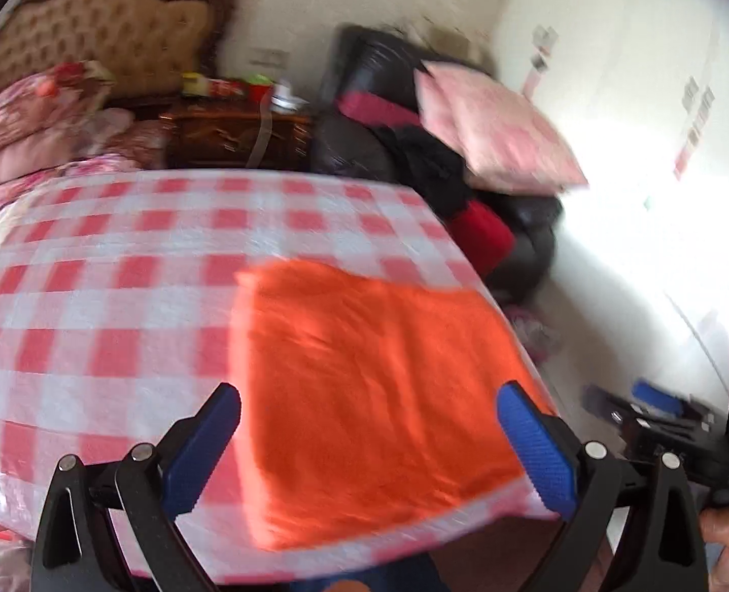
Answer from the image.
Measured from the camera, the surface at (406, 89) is 40.3 inches away.
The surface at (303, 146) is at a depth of 41.9 inches.
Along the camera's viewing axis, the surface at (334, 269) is 14.2 inches out.
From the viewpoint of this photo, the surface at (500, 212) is 40.4 inches away.
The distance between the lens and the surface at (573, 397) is 37.9 inches.
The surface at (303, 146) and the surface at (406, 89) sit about 18.0 inches from each other.
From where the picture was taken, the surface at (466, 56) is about 41.6 inches away.
